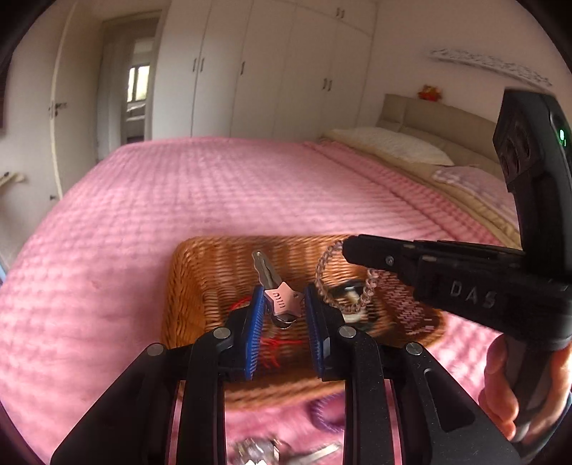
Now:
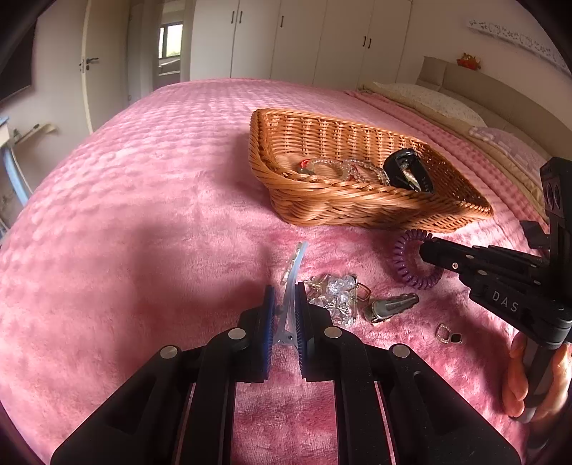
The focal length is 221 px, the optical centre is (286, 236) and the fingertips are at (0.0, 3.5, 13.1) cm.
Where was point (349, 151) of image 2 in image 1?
[288, 272]
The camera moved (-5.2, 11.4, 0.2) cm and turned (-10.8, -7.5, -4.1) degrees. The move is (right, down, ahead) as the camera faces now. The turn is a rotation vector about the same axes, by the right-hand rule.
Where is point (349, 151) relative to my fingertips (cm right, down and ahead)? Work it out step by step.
Same point in image 1: (288, 272)
Lens distortion: too large to triangulate
Depth by eye ≈ 29.0 cm
Right of the camera ≈ 9.0 cm
Down from the camera ≈ -12.2 cm
From the fingertips = (right, down, depth) - fingertips = (9.0, -12.2, 29.0) - (0.0, 3.5, 13.1) = (9.0, -15.7, 15.9) cm
Between the fingers? no
